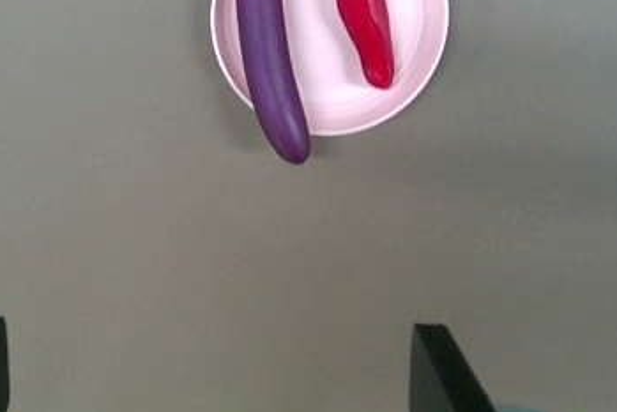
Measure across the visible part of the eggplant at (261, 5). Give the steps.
True size ≈ 3.6 cm
Endpoints: (235, 9), (281, 3)
Apparent size = √((281 - 235)² + (9 - 3)²) = 46 px
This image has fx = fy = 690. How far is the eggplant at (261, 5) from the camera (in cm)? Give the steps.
Distance = focal length · true size / apparent size = 690 · 3.6 / 46 = 54.0 cm
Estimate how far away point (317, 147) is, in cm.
62.4
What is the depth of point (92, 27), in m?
0.602
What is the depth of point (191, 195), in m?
0.635
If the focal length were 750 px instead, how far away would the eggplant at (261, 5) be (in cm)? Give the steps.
Distance = focal length · true size / apparent size = 750 · 3.6 / 46 = 58.7 cm
